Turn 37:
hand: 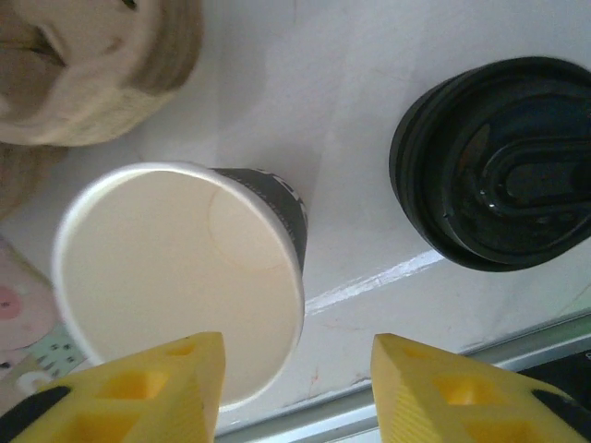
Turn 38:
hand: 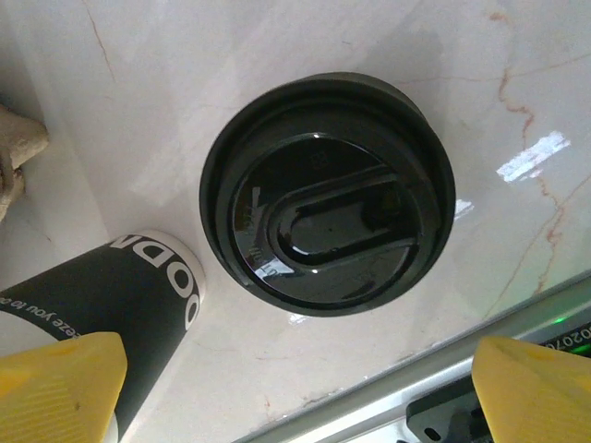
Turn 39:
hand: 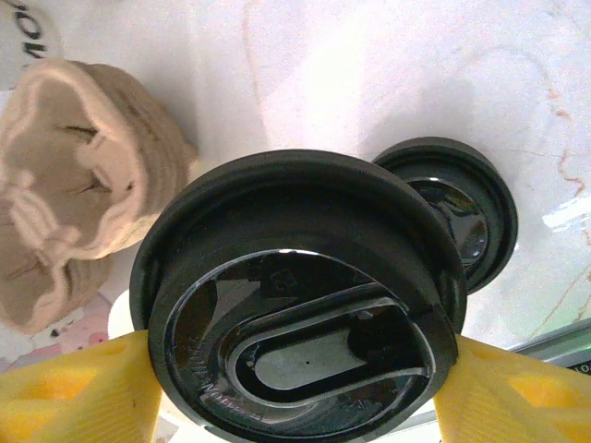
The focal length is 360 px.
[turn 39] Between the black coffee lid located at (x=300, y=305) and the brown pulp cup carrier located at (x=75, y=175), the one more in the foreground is the black coffee lid.
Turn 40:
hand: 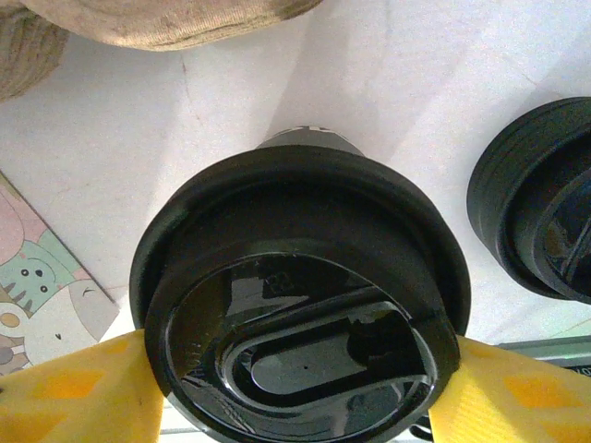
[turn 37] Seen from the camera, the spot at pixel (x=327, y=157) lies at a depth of 8.2 inches.
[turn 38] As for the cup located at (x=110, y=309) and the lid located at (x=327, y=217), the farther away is the cup.
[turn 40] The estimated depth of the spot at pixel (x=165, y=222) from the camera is 3.4 inches.
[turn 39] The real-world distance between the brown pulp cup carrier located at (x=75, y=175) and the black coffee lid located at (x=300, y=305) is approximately 9.3 inches.
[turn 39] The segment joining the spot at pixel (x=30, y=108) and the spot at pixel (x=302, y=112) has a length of 6.4 inches.
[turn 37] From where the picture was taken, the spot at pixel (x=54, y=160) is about 8.1 inches away.
